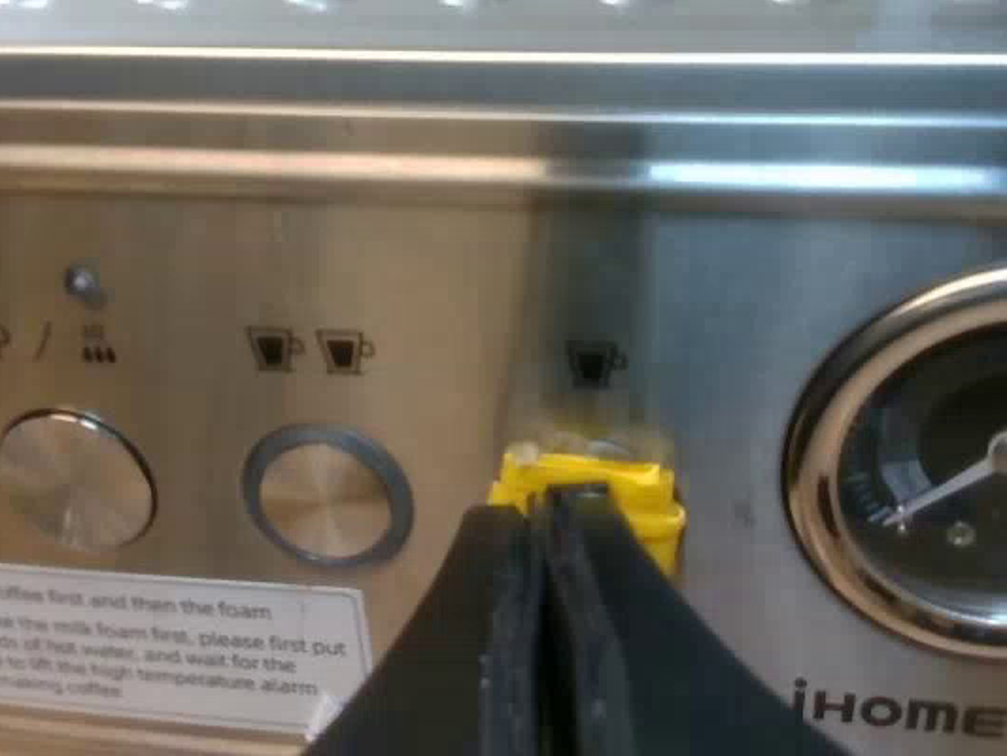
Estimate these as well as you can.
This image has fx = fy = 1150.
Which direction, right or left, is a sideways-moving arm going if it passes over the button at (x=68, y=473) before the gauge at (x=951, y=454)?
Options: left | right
right
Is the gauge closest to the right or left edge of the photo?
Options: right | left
right
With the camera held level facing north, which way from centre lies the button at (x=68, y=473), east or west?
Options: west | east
west
